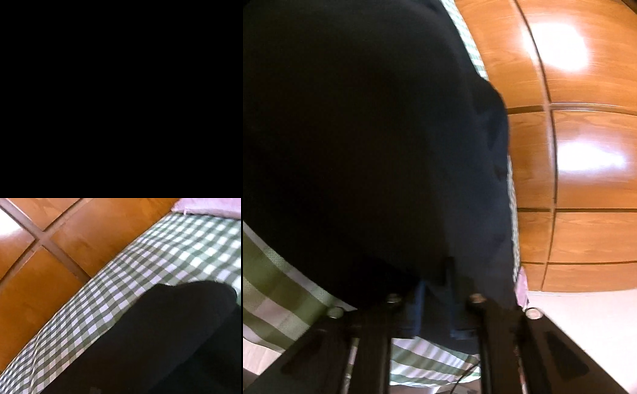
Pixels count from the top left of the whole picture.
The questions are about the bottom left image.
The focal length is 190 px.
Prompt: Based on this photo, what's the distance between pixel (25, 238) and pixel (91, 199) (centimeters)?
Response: 19.0

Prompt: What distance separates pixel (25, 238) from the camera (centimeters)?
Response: 42.6

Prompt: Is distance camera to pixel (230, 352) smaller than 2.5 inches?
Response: No

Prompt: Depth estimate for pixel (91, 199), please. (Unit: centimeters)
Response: 45.2

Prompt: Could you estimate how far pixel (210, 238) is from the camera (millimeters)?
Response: 271

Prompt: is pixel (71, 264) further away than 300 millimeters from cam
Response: Yes

